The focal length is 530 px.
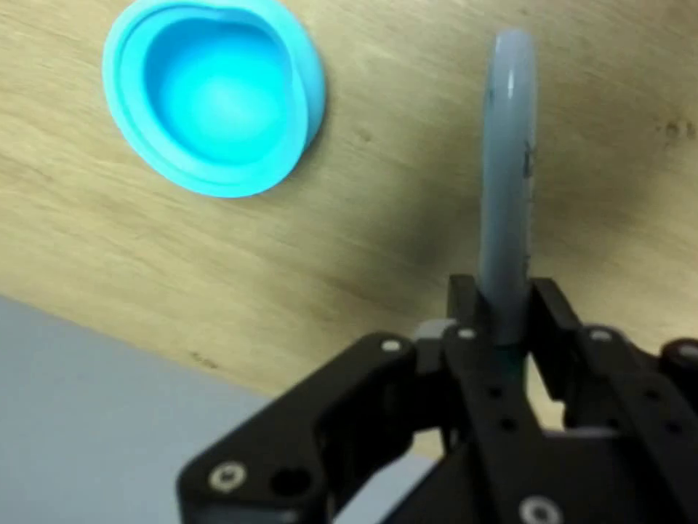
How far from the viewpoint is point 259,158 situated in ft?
0.964

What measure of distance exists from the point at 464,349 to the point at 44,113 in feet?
1.152

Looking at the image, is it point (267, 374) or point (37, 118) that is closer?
point (37, 118)

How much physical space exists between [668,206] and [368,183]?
189mm

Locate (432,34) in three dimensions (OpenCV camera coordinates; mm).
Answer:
(46, -126, 293)

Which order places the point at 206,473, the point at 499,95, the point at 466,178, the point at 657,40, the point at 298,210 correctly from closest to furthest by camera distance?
the point at 206,473
the point at 499,95
the point at 657,40
the point at 466,178
the point at 298,210

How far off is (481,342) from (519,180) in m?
0.048

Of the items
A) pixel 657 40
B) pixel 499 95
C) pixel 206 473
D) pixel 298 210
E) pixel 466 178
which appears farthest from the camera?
pixel 298 210

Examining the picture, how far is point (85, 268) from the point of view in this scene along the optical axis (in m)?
0.430

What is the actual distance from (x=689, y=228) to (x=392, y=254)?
19.3cm

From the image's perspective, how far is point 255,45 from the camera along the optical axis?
29.1 cm

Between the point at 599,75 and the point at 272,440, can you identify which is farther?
the point at 599,75

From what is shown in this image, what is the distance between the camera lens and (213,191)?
0.290 meters

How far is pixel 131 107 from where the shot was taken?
0.275 m

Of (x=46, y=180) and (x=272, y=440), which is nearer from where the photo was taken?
(x=272, y=440)

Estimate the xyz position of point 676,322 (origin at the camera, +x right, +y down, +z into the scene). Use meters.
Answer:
(0.232, 0.043, 0.359)

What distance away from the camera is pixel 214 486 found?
8.6cm

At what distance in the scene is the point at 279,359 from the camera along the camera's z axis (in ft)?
1.444

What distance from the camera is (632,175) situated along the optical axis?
31.3 centimetres

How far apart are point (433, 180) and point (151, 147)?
16.3 centimetres

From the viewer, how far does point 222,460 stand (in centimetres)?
9.2

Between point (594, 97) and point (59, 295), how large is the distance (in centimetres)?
41.9

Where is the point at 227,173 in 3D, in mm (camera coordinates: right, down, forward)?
(-63, -47, 288)
